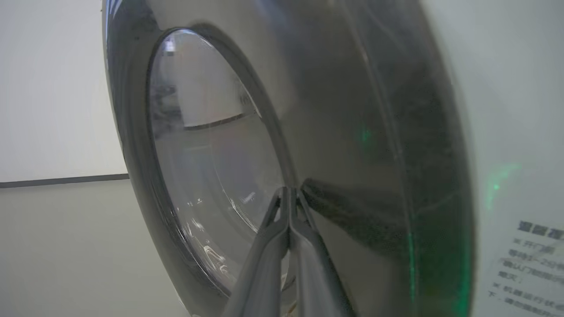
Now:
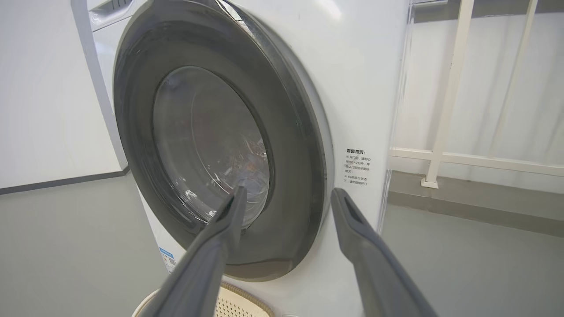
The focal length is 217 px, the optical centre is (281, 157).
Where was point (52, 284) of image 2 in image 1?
[48, 298]
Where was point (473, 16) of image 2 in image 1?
out of view
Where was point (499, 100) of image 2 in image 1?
out of view
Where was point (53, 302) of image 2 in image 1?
out of view
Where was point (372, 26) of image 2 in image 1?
out of view
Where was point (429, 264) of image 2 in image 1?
out of view
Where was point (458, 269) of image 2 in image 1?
out of view
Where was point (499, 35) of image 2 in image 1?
out of view
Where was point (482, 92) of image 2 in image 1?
out of view
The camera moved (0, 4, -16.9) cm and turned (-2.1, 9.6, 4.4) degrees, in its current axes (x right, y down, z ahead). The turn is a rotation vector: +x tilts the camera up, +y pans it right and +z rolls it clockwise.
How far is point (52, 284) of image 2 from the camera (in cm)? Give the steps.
In image 1: (48, 298)
Lens distortion: too large to triangulate
Depth by eye: about 64.0 cm
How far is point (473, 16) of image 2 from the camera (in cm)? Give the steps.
In image 1: out of view, so can't triangulate
Depth by eye: about 77.4 cm
